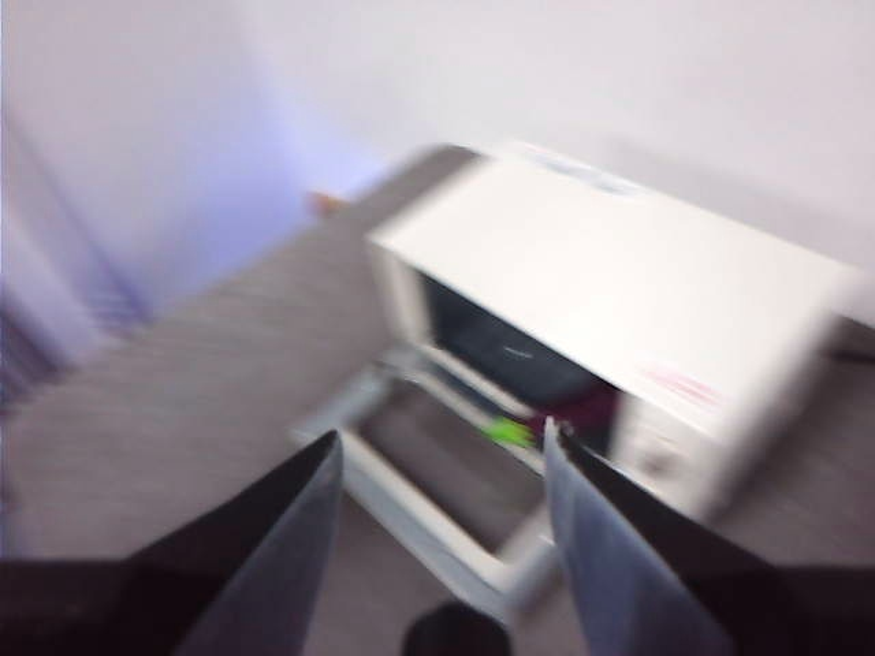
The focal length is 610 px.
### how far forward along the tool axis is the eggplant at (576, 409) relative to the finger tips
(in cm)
Around 35.4 cm.

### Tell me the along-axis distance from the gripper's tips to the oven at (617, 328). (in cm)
Around 32.0 cm.

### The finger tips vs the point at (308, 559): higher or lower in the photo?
Higher.

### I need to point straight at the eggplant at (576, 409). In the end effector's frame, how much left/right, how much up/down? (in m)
0.111 m right and 0.187 m down.

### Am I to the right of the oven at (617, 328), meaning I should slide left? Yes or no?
No.

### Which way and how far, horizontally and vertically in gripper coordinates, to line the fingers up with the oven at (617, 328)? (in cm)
12.9 cm right and 9.9 cm down.

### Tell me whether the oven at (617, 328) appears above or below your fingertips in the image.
Above.

